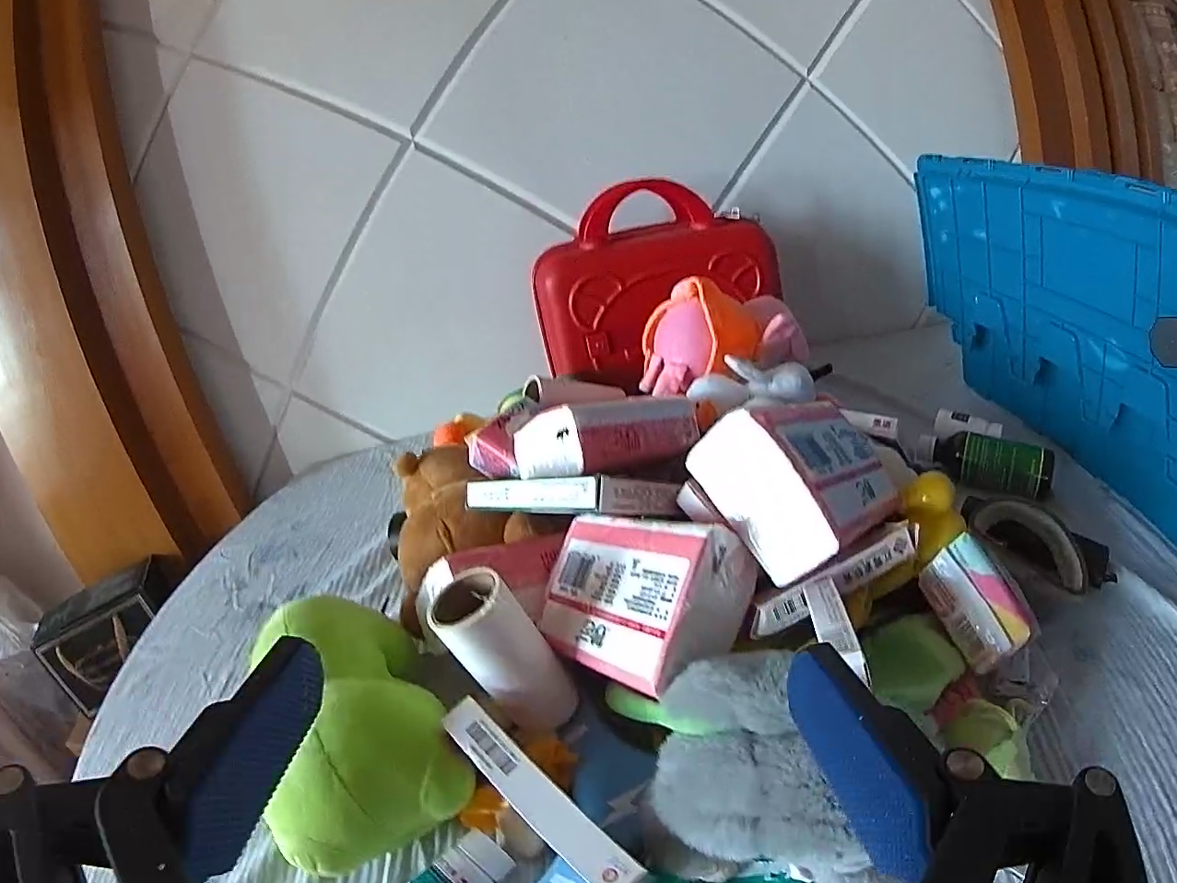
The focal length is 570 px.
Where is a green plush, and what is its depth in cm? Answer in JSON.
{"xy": [375, 774], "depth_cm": 25.2}
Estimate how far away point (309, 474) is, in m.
0.852
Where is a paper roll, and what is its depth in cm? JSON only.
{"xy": [477, 616], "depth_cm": 27.2}
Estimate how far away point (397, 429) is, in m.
0.877
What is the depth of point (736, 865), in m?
0.217
